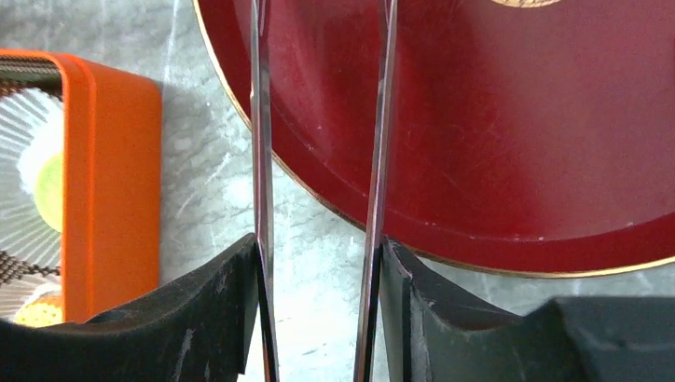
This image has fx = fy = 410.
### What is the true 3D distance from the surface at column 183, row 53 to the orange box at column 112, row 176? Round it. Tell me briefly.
Best guess: 7cm.

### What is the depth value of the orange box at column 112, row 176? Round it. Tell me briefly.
18cm from the camera.

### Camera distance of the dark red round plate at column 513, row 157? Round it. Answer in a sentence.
It's roughly 18cm from the lens.

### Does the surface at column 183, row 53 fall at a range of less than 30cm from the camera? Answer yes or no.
yes

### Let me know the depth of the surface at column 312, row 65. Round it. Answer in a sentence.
The camera is 20cm from the surface at column 312, row 65.

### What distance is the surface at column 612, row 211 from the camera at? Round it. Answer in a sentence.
That's 18cm.

